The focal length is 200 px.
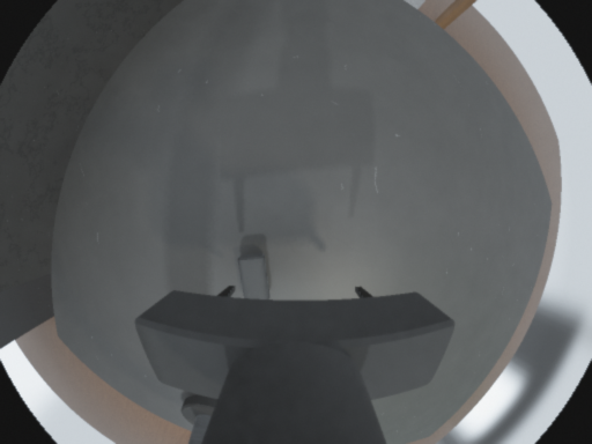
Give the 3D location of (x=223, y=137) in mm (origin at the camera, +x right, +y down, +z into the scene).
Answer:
(-67, -79, 169)

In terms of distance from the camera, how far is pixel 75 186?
147mm

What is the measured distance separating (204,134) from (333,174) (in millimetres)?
129

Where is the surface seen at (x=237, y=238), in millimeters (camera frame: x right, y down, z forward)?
(-53, 15, 178)

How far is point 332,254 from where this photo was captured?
0.189 meters

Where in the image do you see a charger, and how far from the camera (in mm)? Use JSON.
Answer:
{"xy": [253, 276], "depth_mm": 166}

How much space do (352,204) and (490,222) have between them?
0.859ft

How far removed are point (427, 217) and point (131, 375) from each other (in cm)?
47.2

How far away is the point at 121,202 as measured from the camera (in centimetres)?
16.0

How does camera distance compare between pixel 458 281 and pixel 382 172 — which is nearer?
pixel 382 172

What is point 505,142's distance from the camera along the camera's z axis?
0.713 feet

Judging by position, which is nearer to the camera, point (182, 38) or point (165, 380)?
point (165, 380)

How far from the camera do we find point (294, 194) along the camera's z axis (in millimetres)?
181

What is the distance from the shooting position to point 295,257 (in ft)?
0.608

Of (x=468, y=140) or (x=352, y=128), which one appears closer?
(x=352, y=128)

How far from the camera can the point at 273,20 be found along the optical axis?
0.528ft

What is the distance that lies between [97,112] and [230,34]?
198 millimetres

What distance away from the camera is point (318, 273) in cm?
18.9
